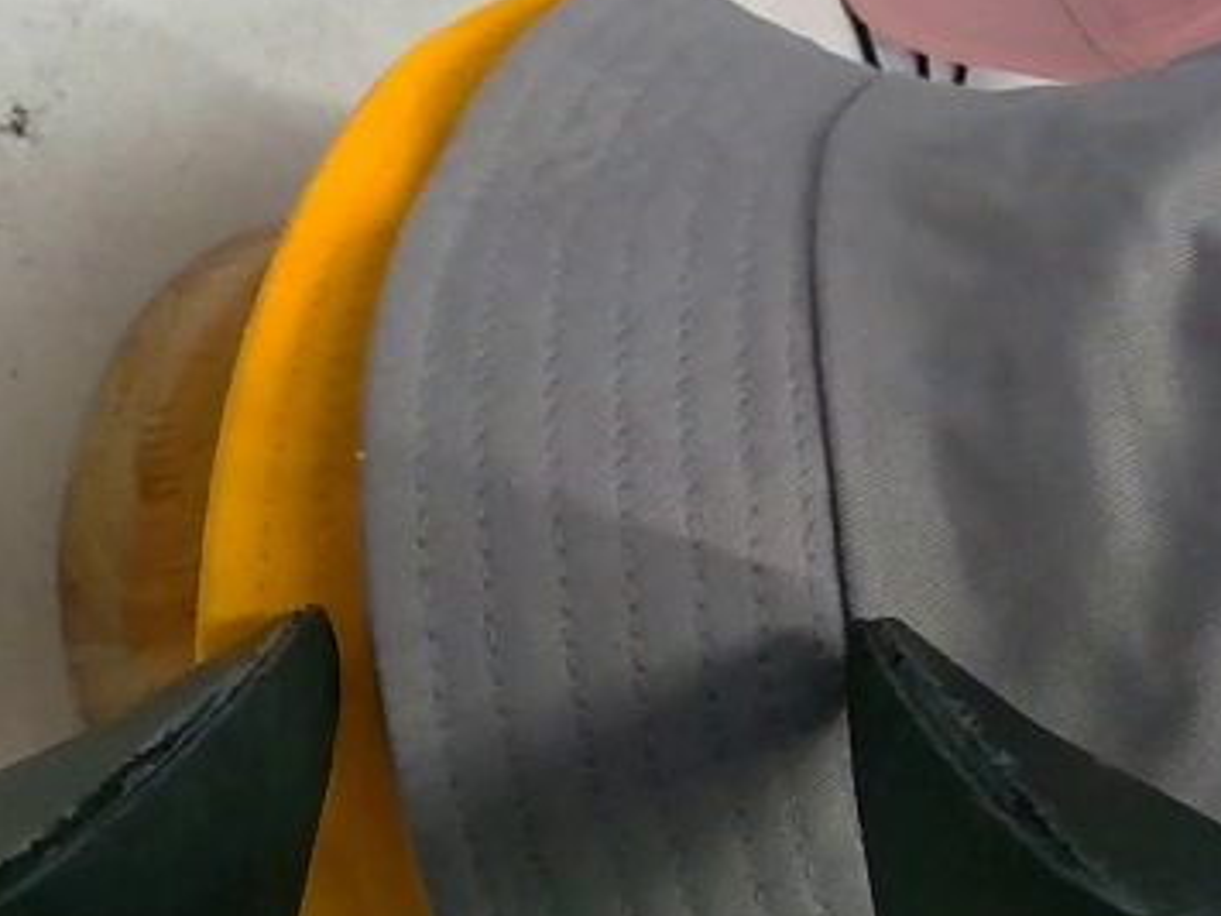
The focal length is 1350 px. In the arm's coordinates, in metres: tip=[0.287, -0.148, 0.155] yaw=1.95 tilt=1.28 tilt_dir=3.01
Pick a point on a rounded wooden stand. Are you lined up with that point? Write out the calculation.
Rounded wooden stand: at (142, 485)
Going straight down, the gripper lands at: (595, 637)
Gap right in the picture ≈ 0.026 m (measured in the arm's xy plane; from this camera angle, the point appears left of the landing spot)
Gap up in the picture ≈ 0.024 m
Picture right, in the arm's axes = (cos(yaw), sin(yaw)) = (cos(1.95), sin(1.95)) = (-0.370, 0.929)
Picture up, in the arm's axes = (-sin(yaw), cos(yaw)) = (-0.929, -0.370)
Move = gap right × picture right + gap up × picture up = 0.026 × (-0.370, 0.929) + 0.024 × (-0.929, -0.370) = (-0.032, 0.015) m
Goal = tip + move = (0.287, -0.148) + (-0.032, 0.015) = (0.255, -0.133) m
Distance to move = √((-0.032)² + 0.015²) = 0.035 m
Lined up (within 0.02 m)? 0.035 ≥ 0.02, so no
